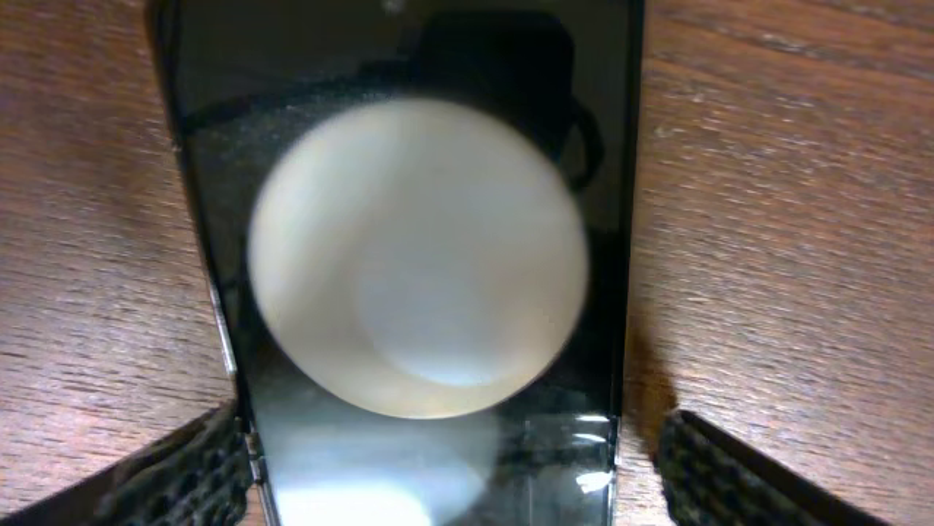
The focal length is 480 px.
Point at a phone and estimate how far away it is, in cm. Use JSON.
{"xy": [270, 65], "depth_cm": 7.7}
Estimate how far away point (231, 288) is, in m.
0.088
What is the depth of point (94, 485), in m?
0.062
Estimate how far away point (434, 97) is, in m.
0.079
